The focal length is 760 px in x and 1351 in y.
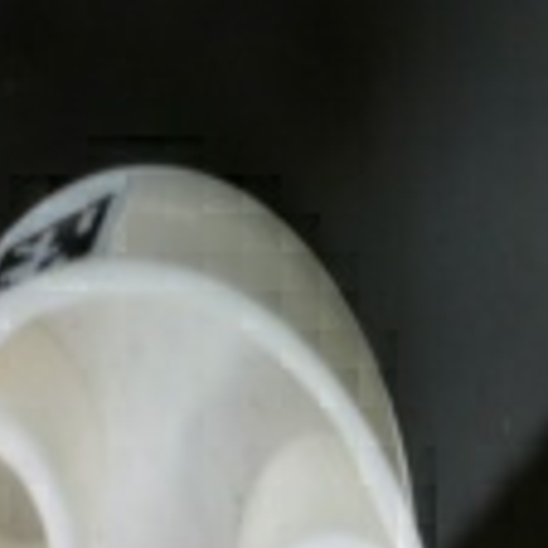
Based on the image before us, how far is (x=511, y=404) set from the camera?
14.7cm

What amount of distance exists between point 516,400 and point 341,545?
0.049 metres

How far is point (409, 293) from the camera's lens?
142 mm

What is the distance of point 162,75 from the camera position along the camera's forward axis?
0.436 feet

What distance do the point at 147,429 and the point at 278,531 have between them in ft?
0.088

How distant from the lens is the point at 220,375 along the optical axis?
132mm

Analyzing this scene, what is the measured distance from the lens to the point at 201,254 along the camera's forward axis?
0.114 metres

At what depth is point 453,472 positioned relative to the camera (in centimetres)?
14.9

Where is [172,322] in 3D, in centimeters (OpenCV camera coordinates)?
(-1.7, 0.5, 12.9)

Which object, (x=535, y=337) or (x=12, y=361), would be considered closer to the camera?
(x=12, y=361)

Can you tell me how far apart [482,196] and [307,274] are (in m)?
0.033

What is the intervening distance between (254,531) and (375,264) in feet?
0.117

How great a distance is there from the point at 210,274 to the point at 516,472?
7.1cm

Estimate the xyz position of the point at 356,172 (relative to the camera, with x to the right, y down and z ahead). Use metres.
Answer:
(0.015, -0.010, 0.137)

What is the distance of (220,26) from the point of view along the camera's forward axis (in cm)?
13.2

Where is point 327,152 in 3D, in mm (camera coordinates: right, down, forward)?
(10, -12, 136)

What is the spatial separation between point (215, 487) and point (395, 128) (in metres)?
0.048

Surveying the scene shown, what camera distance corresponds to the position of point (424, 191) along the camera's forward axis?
0.454 feet

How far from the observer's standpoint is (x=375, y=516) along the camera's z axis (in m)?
0.115

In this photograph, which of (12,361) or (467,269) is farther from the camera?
(467,269)
